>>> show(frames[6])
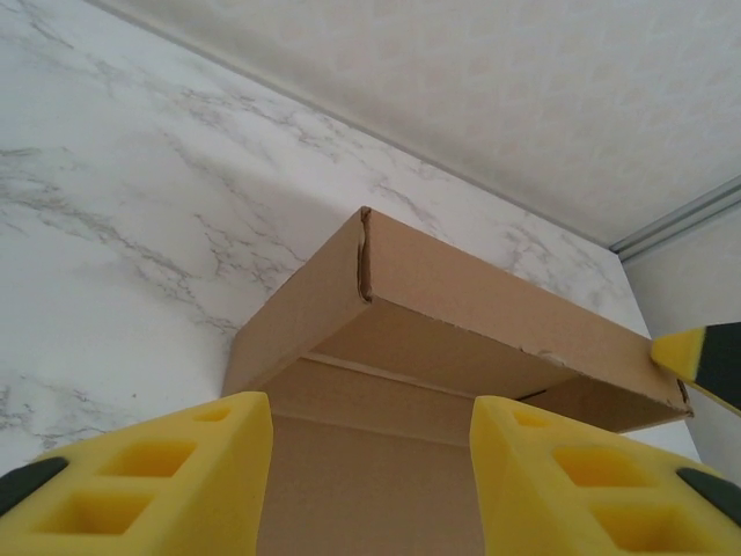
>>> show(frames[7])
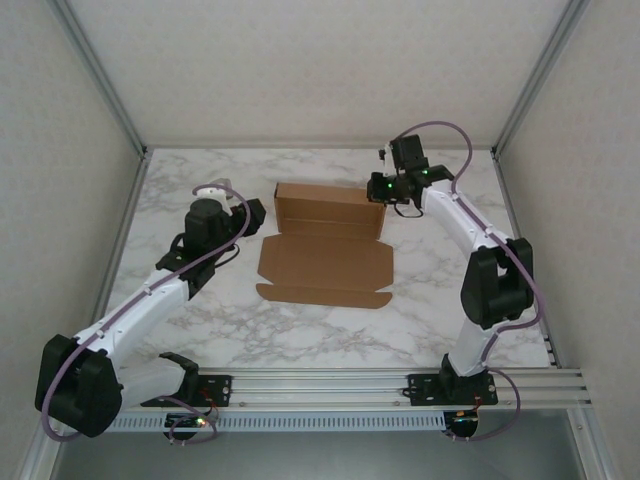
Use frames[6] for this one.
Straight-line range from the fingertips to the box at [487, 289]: 15.7 centimetres.
